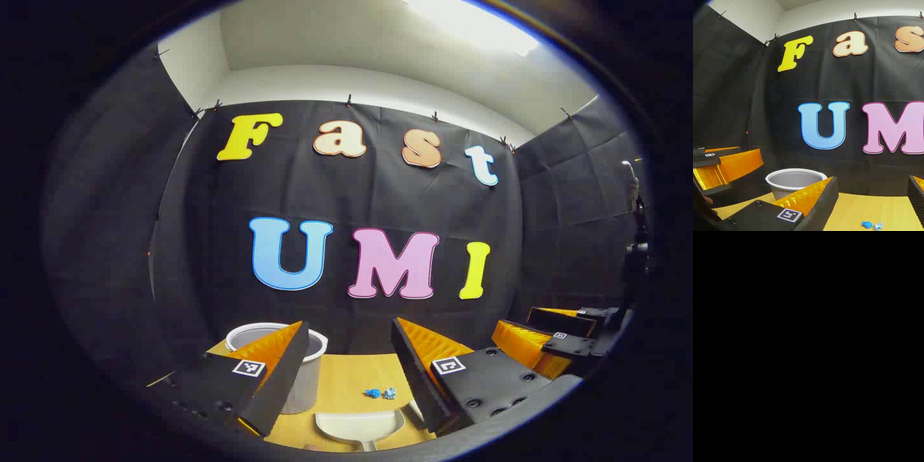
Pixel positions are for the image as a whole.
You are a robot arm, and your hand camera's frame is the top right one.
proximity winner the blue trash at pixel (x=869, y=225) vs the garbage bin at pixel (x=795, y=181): blue trash
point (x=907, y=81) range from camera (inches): 22.3
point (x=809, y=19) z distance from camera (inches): 40.6
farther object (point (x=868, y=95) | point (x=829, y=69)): point (x=829, y=69)
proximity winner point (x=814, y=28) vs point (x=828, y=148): point (x=828, y=148)
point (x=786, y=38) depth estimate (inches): 41.3
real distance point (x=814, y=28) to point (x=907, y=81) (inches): 31.7
